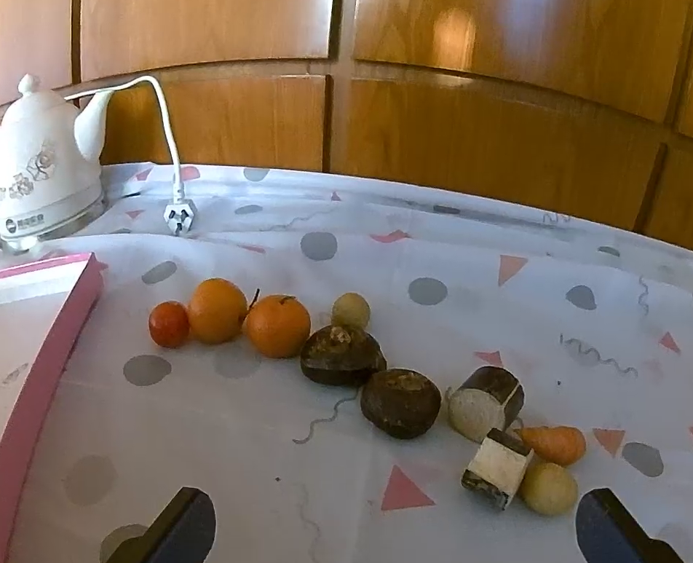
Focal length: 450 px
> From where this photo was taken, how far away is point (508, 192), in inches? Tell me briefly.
Depth: 19.0 inches.
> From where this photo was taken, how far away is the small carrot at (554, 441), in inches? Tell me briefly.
Depth: 7.8 inches.
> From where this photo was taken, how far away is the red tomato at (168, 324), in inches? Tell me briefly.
Depth: 10.3 inches.
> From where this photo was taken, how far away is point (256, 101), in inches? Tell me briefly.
Depth: 19.4 inches.
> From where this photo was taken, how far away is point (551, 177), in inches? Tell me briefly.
Depth: 18.3 inches.
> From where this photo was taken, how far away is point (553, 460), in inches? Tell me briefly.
Depth: 7.7 inches.
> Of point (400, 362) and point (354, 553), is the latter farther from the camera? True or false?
false
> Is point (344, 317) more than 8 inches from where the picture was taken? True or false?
true
